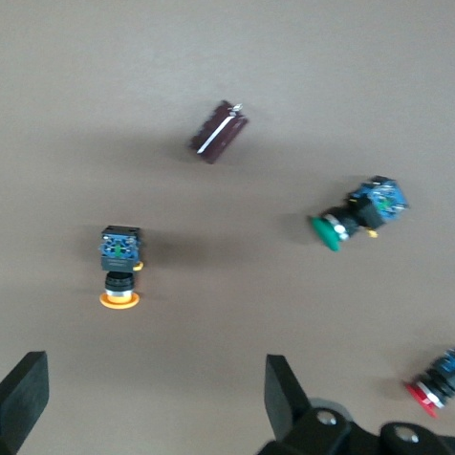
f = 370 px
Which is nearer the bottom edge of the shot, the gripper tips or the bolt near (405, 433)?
The bolt near (405, 433).
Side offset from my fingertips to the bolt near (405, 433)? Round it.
7 centimetres right.
